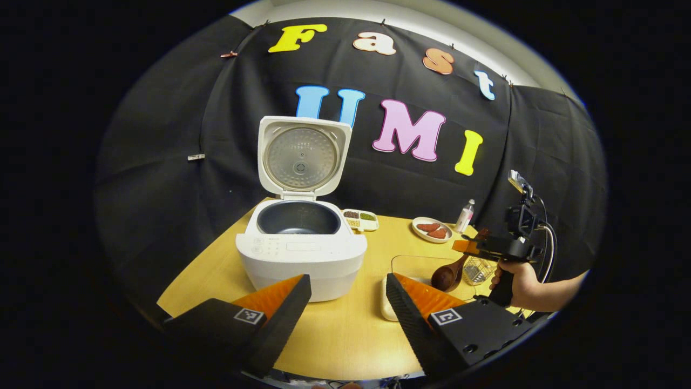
Depth estimate for the rice cooker located at column 300, row 254, please. Answer in a sentence.
The camera is separated from the rice cooker located at column 300, row 254 by 23.7 cm.
Camera-wise, pixel column 483, row 203 or the wooden spoon located at column 447, row 276, which is closer? Answer in a sentence.
Of the wooden spoon located at column 447, row 276 and pixel column 483, row 203, the one nearer the lens is the wooden spoon located at column 447, row 276.
Which is the far one, pixel column 428, row 297 or pixel column 268, row 114? Answer in a sentence.
Between pixel column 428, row 297 and pixel column 268, row 114, the more distant from the lens is pixel column 268, row 114.
Depth comparison between pixel column 482, row 135 and pixel column 452, row 87: which is farther? Answer in a sentence.
When pixel column 482, row 135 and pixel column 452, row 87 are compared by camera distance, the farther is pixel column 482, row 135.
What's the distance from my viewpoint to pixel column 231, row 129? Answer in a sentence.
From the viewpoint of this photo, pixel column 231, row 129 is 70.3 cm away.
Tell me how far into the scene pixel column 239, row 95 sits, measured from the camera. Answer in a sentence.
The distance from the camera to pixel column 239, row 95 is 62.6 cm.
In the actual world, the wooden spoon located at column 447, row 276 is how far from pixel column 483, row 203? Answer in a sentence.
As the crow flies, the wooden spoon located at column 447, row 276 to pixel column 483, row 203 is 92.8 cm.
Measure the rice cooker located at column 300, row 254 to pixel column 231, row 129, straight line. Answer in a sentence.
A straight line from the rice cooker located at column 300, row 254 to pixel column 231, row 129 would be 87.3 cm long.
